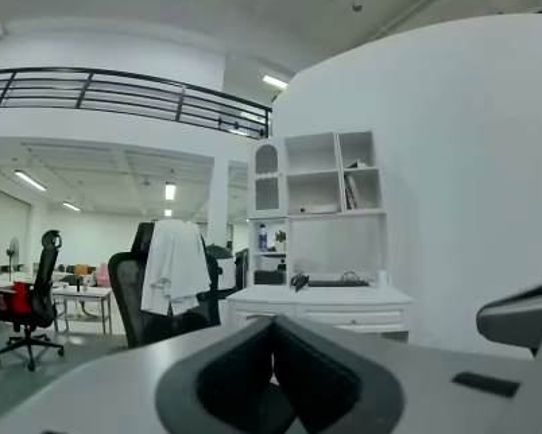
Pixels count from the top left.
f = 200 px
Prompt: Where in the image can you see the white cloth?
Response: (174, 266)

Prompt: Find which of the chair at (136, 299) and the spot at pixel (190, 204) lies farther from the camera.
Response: spot at pixel (190, 204)

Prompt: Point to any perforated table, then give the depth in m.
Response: perforated table not visible

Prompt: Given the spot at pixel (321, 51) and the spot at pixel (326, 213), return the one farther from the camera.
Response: spot at pixel (321, 51)

